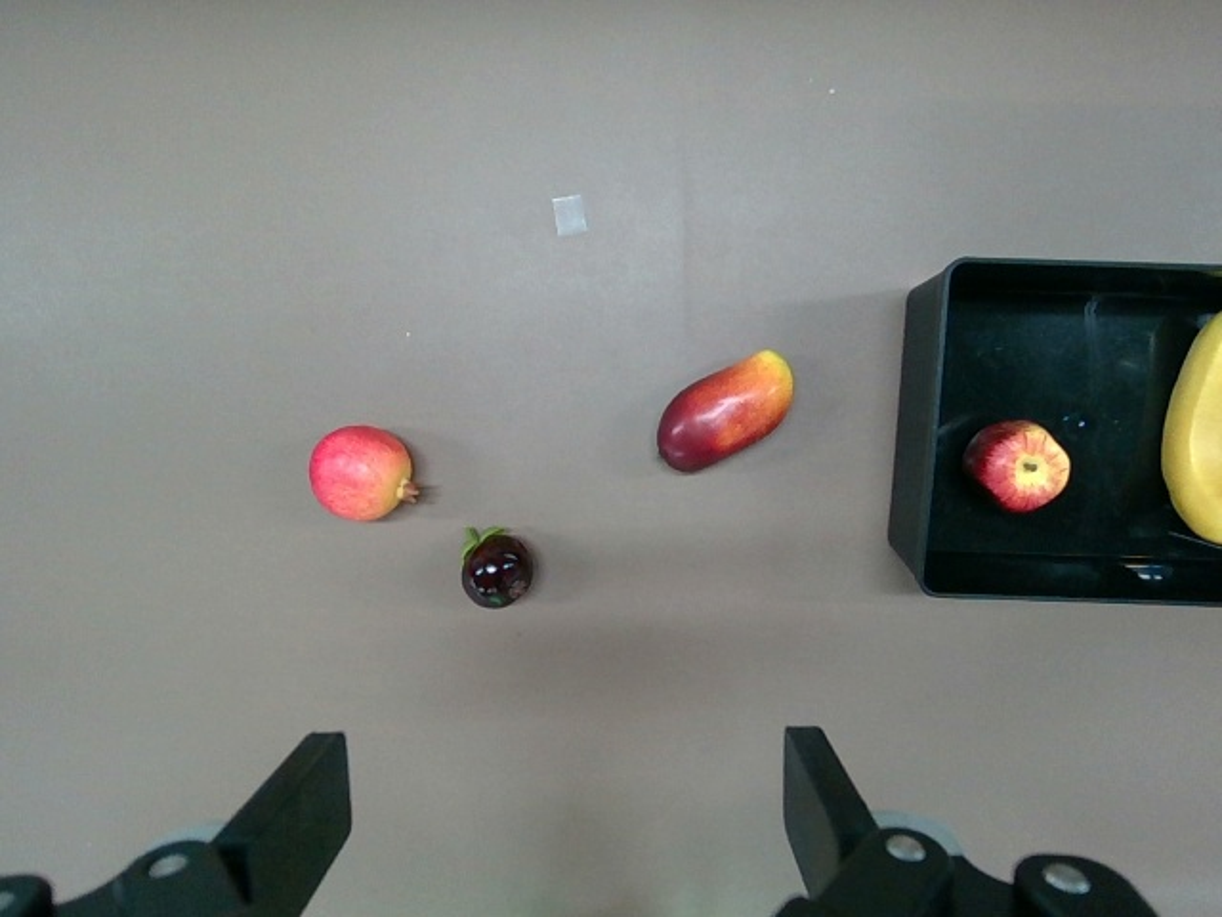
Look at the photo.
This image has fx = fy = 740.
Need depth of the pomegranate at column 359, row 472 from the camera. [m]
0.569 metres

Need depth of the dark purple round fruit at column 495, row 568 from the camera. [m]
0.587 metres

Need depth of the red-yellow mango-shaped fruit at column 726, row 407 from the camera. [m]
0.563 metres

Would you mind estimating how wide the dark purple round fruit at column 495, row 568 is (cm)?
5.7 centimetres

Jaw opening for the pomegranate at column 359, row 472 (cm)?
7.8 centimetres

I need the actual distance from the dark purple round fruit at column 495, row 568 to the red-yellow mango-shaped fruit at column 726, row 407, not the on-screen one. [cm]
22.0 centimetres

